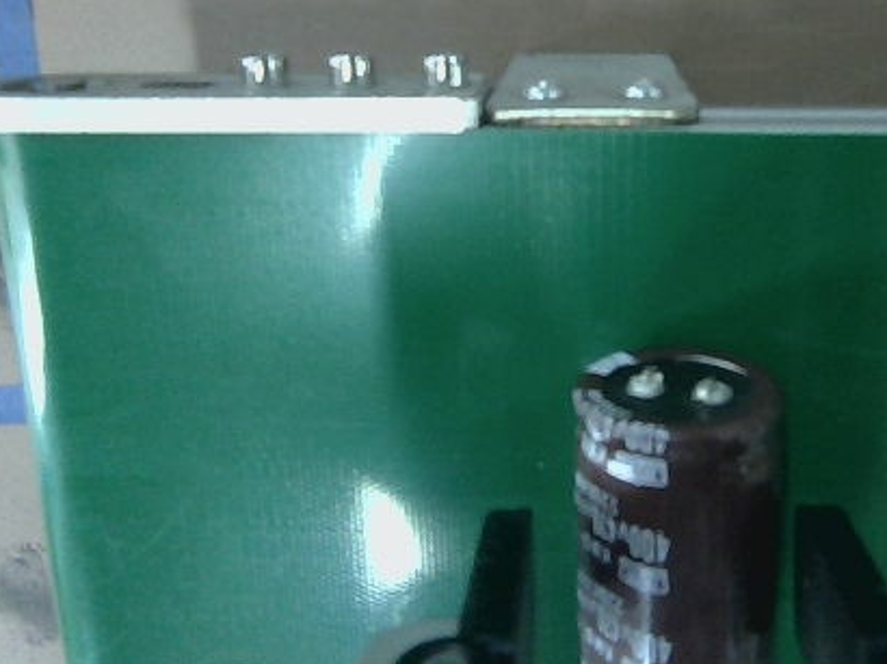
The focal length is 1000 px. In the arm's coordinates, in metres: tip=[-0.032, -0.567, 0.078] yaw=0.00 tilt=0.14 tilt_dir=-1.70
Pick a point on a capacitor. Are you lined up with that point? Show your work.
Capacitor: at (680, 457)
Going straight down, the gripper lands at: (661, 568)
Error right in the image ≈ 0.001 m
Error up in the image ≈ 0.029 m
Image right, in the arm's axes = (cos(yaw), sin(yaw)) = (cos(0.00), sin(0.00)) = (1.000, 0.000)
Image up, in the arm's axes = (-sin(yaw), cos(yaw)) = (0.000, 1.000)
Move = error right * image right + error up * image up = 0.001 * (1.000, 0.000) + 0.029 * (0.000, 1.000) = (0.001, 0.029) m
New position = tip + move = (-0.032, -0.567) + (0.001, 0.029) = (-0.031, -0.538) m
Distance to move = sqrt(0.001^2 + 0.029^2) = 0.029 m
Lined up (within 0.02 m)? 0.029 >= 0.02, so no
